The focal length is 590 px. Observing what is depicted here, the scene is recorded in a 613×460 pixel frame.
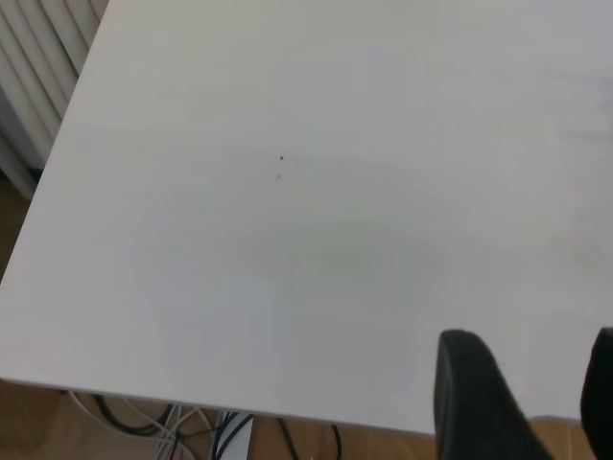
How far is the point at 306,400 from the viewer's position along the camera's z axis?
0.451m

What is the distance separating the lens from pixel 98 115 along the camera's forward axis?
584 mm

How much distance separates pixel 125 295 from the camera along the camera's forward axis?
49.4cm

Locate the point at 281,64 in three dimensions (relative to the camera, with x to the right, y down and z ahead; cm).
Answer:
(-2.6, -17.1, 61.1)

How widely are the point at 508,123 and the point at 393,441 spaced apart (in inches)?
37.57

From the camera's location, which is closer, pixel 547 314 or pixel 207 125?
pixel 547 314

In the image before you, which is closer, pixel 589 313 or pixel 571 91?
pixel 589 313

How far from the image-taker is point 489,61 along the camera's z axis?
60.9 centimetres

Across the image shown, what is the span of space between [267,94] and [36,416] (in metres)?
1.209

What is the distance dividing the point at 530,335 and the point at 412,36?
0.336m

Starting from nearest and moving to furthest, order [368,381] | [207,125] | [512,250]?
[368,381] < [512,250] < [207,125]

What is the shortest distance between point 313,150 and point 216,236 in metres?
0.125

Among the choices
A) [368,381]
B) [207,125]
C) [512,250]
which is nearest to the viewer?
[368,381]

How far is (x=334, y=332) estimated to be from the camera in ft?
1.559

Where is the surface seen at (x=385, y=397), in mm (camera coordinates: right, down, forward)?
(60, 129, 451)

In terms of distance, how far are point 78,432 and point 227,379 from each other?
114.6cm

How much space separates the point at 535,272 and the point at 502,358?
0.275 feet

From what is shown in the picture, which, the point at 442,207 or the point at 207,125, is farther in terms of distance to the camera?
the point at 207,125

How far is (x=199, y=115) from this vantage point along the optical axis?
0.582 m

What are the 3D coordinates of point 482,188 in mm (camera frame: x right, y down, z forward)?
(160, -38, 538)

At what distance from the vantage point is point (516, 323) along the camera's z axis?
476 millimetres

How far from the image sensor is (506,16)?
25.13 inches

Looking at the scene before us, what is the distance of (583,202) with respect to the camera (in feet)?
1.735
